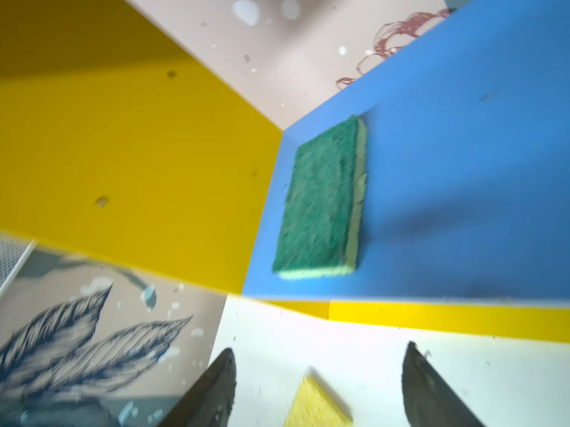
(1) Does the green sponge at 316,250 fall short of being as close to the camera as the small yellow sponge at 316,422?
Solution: No
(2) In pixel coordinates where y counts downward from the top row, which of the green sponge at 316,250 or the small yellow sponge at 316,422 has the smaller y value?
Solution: The green sponge
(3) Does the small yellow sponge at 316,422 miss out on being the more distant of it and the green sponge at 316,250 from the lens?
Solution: No
